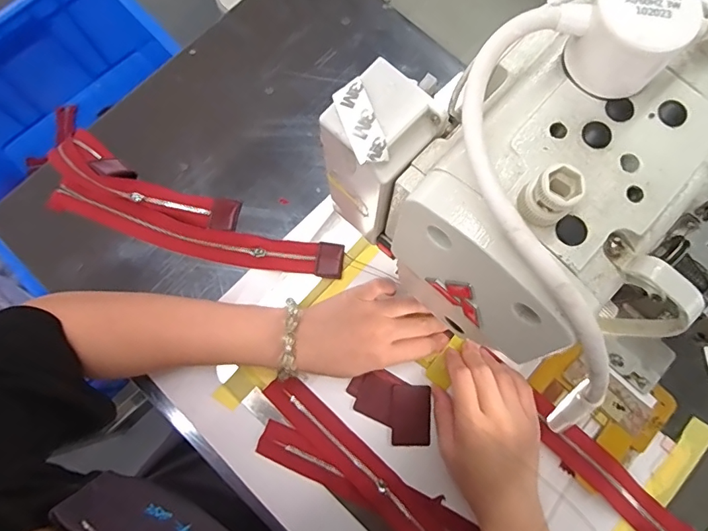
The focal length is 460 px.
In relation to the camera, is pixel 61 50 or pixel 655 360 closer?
pixel 655 360

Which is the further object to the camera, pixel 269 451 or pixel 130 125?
pixel 130 125

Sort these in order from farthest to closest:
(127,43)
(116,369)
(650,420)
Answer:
(127,43) > (650,420) > (116,369)

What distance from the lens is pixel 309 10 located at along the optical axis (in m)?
0.498

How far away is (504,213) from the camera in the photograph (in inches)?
6.77

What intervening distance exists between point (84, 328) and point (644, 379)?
474 millimetres

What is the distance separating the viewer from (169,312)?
37.3cm

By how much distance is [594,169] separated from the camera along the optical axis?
0.620 ft

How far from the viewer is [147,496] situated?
33.8 centimetres

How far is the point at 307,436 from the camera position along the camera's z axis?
419mm

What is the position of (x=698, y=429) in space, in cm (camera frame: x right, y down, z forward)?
(31.4, 14.9, 41.4)

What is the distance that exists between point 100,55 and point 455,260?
3.085ft

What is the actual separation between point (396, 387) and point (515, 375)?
0.104m

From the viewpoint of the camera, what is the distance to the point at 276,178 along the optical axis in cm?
46.6

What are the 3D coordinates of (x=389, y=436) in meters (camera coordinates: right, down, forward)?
(0.032, 0.152, 0.412)

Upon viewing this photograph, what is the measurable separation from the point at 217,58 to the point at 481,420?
0.432 metres

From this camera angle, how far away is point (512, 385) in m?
0.382

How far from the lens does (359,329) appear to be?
0.384 metres

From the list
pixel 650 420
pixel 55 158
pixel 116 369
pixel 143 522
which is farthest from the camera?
pixel 55 158

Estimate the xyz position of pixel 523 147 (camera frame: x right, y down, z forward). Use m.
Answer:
(0.072, -0.050, 0.192)

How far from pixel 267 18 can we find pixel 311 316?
32.3 centimetres

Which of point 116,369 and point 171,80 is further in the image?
point 171,80

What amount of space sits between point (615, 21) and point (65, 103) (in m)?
1.008
